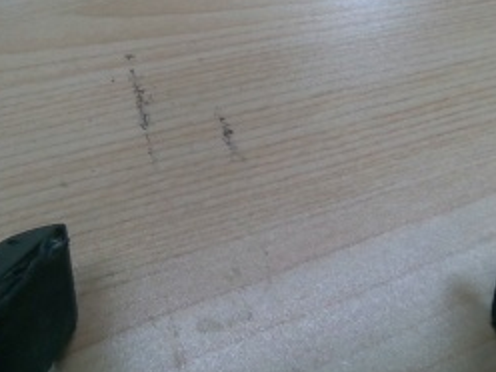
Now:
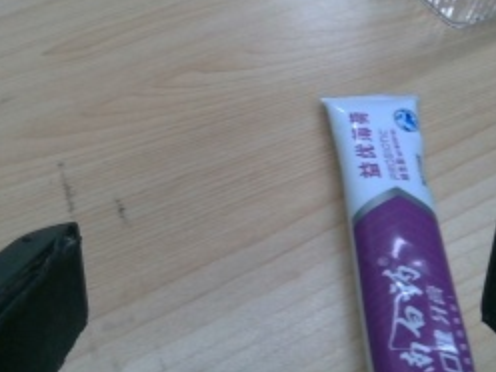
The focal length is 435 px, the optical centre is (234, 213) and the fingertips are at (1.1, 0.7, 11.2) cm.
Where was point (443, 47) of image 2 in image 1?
out of view
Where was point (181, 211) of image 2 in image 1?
[326, 144]
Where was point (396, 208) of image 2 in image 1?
out of view
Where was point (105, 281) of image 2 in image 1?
[201, 243]
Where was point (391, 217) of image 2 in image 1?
out of view
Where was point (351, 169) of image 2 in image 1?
out of view
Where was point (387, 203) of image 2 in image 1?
out of view
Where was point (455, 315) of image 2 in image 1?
out of view
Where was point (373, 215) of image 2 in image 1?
out of view
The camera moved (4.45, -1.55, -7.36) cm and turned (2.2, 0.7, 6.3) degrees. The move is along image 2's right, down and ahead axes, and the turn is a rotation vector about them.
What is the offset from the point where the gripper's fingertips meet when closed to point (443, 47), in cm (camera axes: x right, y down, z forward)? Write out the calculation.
In image 1: out of view, so can't triangulate
Estimated depth: about 23.0 cm
Right of the camera: about 11.2 cm
Down from the camera: about -8.9 cm
Offset = (right, down, depth) - fingertips = (11.2, -8.9, 23.0) - (1.1, 0.7, 11.2) = (10.1, -9.6, 11.8) cm
If I closed now, would that point be between the fingertips? no
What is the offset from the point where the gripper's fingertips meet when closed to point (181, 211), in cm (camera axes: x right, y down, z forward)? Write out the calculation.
In image 1: (326, 144)
Lens distortion: small
With the camera's turn undone = (326, 144) rotated by (-2.2, -0.7, -6.3) degrees = (313, 152)
Shift in x = 313 - 181 = 132 px
Pixels from centre = 313 - 234 = 79 px
Depth = (focal length * move right - pixels from centre * move ahead) / shift = (435 * 4.45 - 79 * (-7.36)) / 132 = (1935.75 - (-581.44)) / 132 = 2517.19 / 132 = 19.1 cm
Right of the camera = (x - centre x) * depth / focal length = (181 - 234) * 19.1 / 435 = -2.3 cm
Down from the camera = (y - centre y) * depth / focal length = (211 - 213) * 19.1 / 435 = -0.1 cm
Offset = (right, down, depth) - fingertips = (-2.3, -0.1, 19.1) - (1.1, 0.7, 11.2) = (-3.4, -0.8, 7.9) cm
If I closed now, would that point be between the fingertips? no
